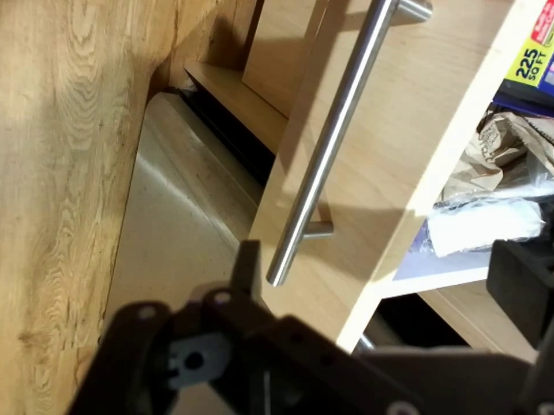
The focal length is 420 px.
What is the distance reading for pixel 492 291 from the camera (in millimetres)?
154

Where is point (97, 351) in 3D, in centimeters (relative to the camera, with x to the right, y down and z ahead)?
(-4.0, 3.2, 9.5)

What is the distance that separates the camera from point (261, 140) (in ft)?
2.191

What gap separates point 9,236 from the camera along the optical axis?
0.937 meters

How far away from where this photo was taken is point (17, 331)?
1.076m

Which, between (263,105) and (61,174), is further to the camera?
(61,174)

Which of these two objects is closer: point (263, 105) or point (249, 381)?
point (249, 381)

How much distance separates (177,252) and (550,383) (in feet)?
2.288

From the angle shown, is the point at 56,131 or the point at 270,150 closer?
the point at 270,150

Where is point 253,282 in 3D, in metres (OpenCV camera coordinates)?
(-0.007, 0.023, 0.128)

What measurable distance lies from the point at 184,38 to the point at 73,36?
210 millimetres

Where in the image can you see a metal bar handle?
(325,150)

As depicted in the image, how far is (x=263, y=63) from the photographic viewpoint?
82.5 centimetres

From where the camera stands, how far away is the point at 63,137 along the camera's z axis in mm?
880

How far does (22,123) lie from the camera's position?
0.831 metres

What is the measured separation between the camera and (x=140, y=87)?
2.965 ft

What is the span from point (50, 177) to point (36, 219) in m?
0.107

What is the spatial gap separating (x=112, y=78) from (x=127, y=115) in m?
0.083
